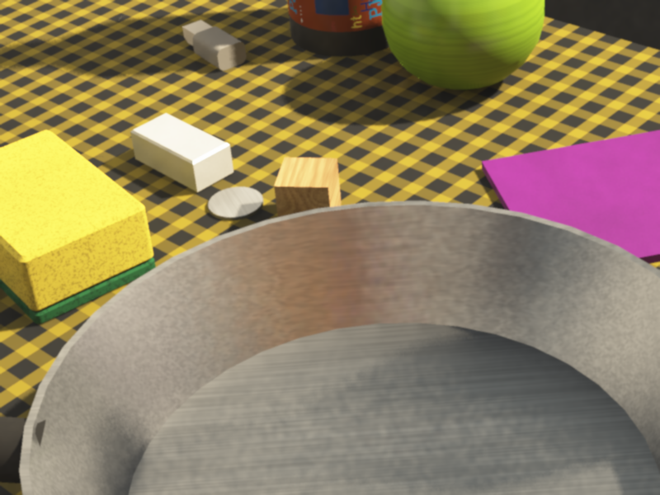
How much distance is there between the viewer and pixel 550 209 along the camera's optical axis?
60.9 centimetres

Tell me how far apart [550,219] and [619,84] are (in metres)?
0.135

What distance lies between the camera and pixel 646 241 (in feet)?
1.914

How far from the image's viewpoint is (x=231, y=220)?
2.065 feet

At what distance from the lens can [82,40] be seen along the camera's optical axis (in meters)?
0.796

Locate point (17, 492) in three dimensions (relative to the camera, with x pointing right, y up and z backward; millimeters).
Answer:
(-113, -89, -495)

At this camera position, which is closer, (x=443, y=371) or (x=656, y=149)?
(x=443, y=371)

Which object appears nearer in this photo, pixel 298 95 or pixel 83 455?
pixel 83 455

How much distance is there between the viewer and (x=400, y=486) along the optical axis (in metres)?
0.477

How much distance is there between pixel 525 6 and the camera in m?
0.671

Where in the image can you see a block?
(182,152)

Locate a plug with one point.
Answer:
[214,44]

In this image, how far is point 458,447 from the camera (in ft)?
1.609

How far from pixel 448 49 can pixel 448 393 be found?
8.59 inches

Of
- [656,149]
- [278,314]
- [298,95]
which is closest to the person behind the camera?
[278,314]

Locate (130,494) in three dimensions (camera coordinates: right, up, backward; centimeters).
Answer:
(-7.0, -8.7, -48.4)

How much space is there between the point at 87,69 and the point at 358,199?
21.2 cm

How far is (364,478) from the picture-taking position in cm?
48.1

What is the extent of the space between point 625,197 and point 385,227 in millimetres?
128
